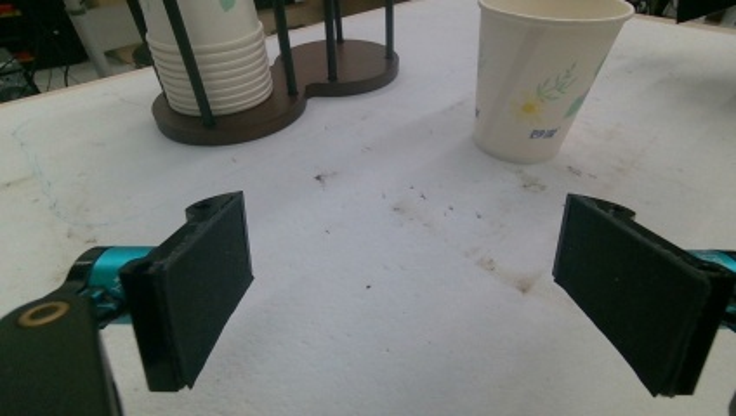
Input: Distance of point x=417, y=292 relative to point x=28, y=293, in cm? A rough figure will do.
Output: 16 cm
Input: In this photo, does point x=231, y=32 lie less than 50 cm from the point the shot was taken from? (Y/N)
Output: Y
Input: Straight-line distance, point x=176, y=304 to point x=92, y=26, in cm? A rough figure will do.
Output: 174 cm
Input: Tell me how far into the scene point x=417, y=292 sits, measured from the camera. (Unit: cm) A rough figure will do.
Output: 15 cm
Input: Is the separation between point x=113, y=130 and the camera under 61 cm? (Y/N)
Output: Y
